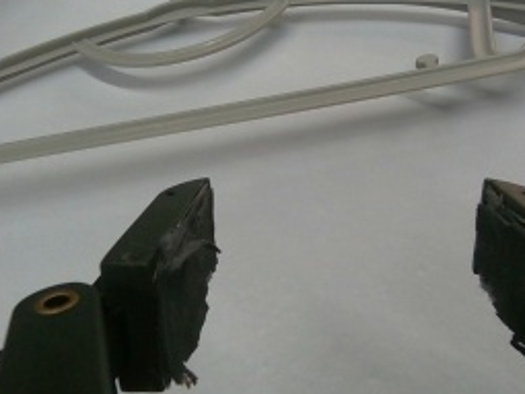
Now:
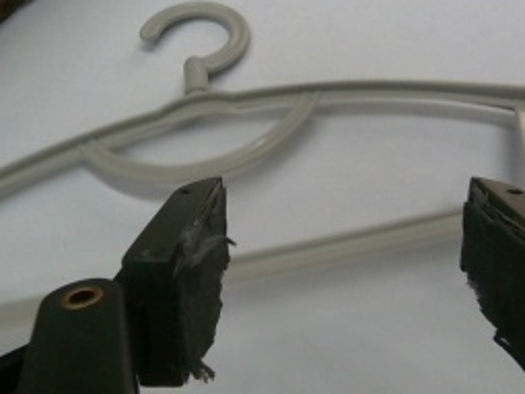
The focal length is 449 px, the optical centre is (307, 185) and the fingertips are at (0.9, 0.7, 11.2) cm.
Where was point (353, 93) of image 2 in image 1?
out of view
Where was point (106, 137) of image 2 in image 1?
[97, 36]
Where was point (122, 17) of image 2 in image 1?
out of view
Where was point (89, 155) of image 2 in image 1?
[81, 50]
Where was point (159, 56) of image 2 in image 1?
out of view
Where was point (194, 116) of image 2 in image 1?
[178, 19]
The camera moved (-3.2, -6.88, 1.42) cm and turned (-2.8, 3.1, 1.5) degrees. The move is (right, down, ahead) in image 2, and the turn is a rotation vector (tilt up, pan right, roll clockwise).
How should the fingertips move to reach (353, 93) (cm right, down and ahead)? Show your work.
Match in image 1: out of view, so can't triangulate
Depth ≈ 23.1 cm
Right of the camera = (x − centre x) × depth ÷ focal length = (353 − 307) × 23.1 ÷ 449 = 2.4 cm
Down from the camera = (y − centre y) × depth ÷ focal length = (93 − 185) × 23.1 ÷ 449 = -4.7 cm
Offset = (right, down, depth) − fingertips = (2.4, -4.7, 23.1) − (0.9, 0.7, 11.2) = (1.5, -5.4, 11.9) cm
Between the fingers? no
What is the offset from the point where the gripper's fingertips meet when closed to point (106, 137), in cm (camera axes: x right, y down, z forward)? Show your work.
Match in image 1: (97, 36)
Lens distortion: small
Without the rotation = (97, 36) rotated by (2.8, -3.1, -1.5) degrees = (58, 13)
Parallax in y = 13 − 137 = -124 px
Pixels from centre = 13 − 185 = -172 px
Depth = (focal length × move down − pixels from centre × move ahead) ÷ parallax = (449 × (-6.88) − (-172) × 1.42) ÷ (-124) = (-3089.12 − (-244.24)) ÷ (-124) = -2844.88 ÷ (-124) = 22.9 cm
Right of the camera = (x − centre x) × depth ÷ focal length = (106 − 307) × 22.9 ÷ 449 = -10.3 cm
Down from the camera = (y − centre y) × depth ÷ focal length = (137 − 185) × 22.9 ÷ 449 = -2.4 cm
Offset = (right, down, depth) − fingertips = (-10.3, -2.4, 22.9) − (0.9, 0.7, 11.2) = (-11.2, -3.1, 11.7) cm
Between the fingers? no
